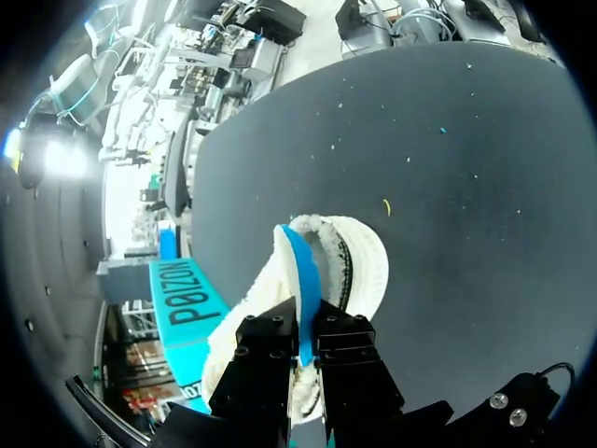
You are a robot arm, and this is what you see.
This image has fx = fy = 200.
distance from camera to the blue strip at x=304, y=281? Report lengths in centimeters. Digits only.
9.6
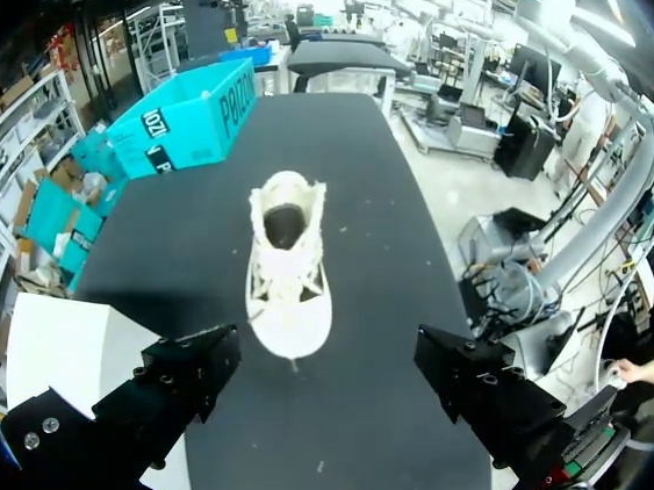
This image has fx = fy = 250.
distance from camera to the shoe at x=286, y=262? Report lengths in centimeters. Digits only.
23.8
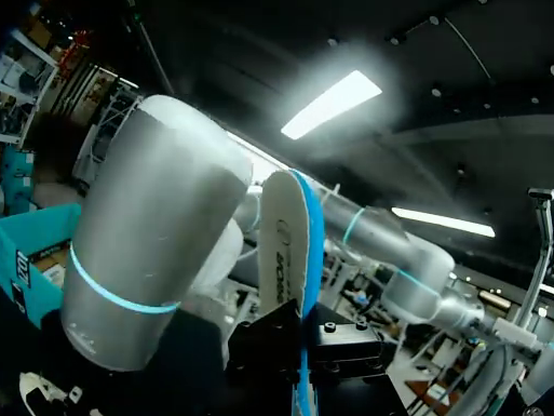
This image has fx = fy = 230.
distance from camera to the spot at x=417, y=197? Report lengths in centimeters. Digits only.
347.4
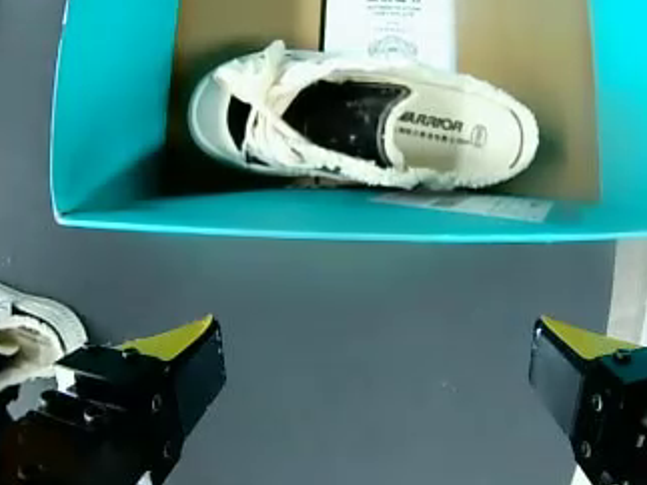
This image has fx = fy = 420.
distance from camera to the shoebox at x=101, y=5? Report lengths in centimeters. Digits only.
22.5
